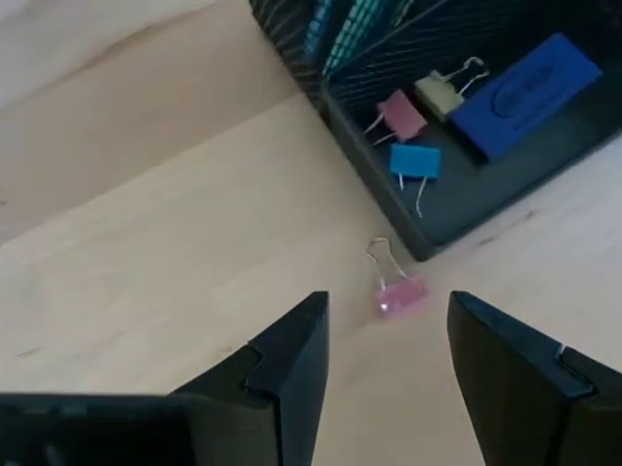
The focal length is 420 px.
Could you check if the blue block at (524, 89) is closer to the camera than 6 cm? no
Tell me the distance between the pink binder clip at (399, 297) and the blue block at (524, 89). The pink binder clip at (399, 297) and the blue block at (524, 89) are 8.0 cm apart.
I'd like to know the distance between point (512, 256) and point (599, 372). Measured in 3D, the distance from point (512, 256) to point (599, 372) is 7.8 cm.
Point (599, 372) nearer to the lens than the pink binder clip at (399, 297)? yes
Which of point (109, 40) and point (512, 256) is at the front, depth-wise? Checking point (109, 40) against point (512, 256), the one with less depth is point (512, 256).
